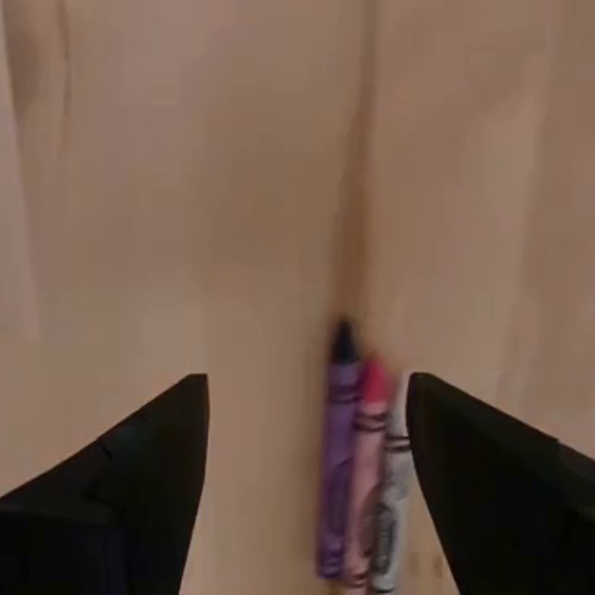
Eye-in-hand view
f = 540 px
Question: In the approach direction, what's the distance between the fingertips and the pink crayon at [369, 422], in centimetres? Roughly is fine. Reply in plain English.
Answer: The axial distance from the jaws to the pink crayon at [369, 422] is 5 cm.

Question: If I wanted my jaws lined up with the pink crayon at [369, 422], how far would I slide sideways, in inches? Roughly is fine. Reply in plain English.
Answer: The arm's lateral step to align the jaws with the pink crayon at [369, 422] is 1 in to the right.

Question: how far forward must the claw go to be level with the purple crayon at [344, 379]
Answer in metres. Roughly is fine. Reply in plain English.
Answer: The axial distance from the jaws to the purple crayon at [344, 379] is 0.05 m.

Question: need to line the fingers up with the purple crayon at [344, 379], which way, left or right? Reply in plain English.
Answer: Relative to the gripper, the purple crayon at [344, 379] is on the right.

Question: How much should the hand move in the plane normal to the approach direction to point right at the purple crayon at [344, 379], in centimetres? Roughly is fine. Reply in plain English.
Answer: The in-plane displacement from the gripper axis to the purple crayon at [344, 379] amounts to 1 cm to the right and 2 cm down.

